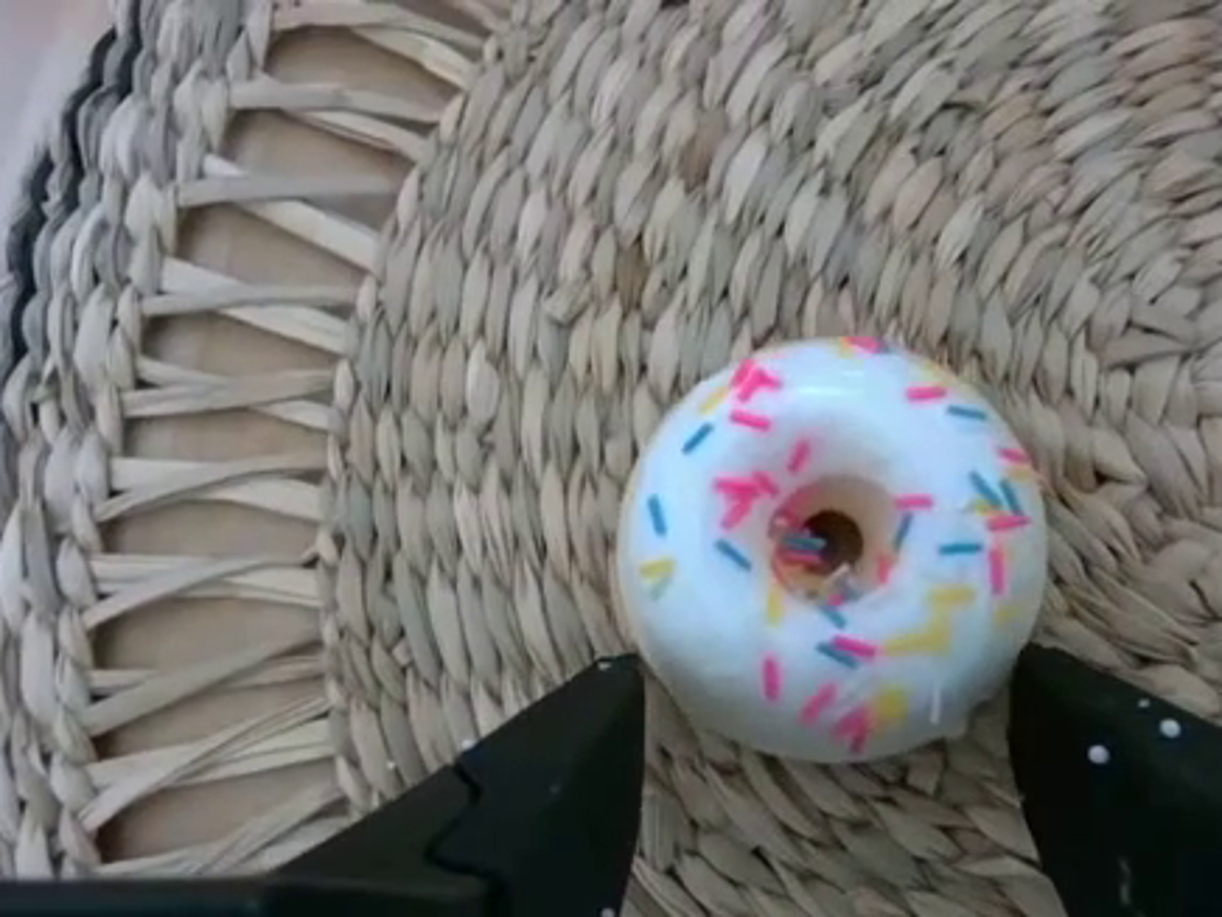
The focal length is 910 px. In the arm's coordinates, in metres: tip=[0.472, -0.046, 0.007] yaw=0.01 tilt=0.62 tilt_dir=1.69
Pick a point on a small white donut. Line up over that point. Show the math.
Small white donut: at (831, 531)
Where the gripper would land: (819, 673)
Offset right in the image ≈ 0.001 m
Offset up in the image ≈ 0.015 m
Image right, in the arm's axes = (cos(yaw), sin(yaw)) = (cos(0.01), sin(0.01)) = (1.000, 0.010)
Image up, in the arm's axes = (-sin(yaw), cos(yaw)) = (-0.010, 1.000)
Move = offset right × image right + offset up × image up = 0.001 × (1.000, 0.010) + 0.015 × (-0.010, 1.000) = (0.001, 0.015) m
New position = tip + move = (0.472, -0.046) + (0.001, 0.015) = (0.473, -0.031) m
Length of the move = √(0.001² + 0.015²) = 0.015 m
Lined up already (within 0.02 m)? 0.015 < 0.02, so yes
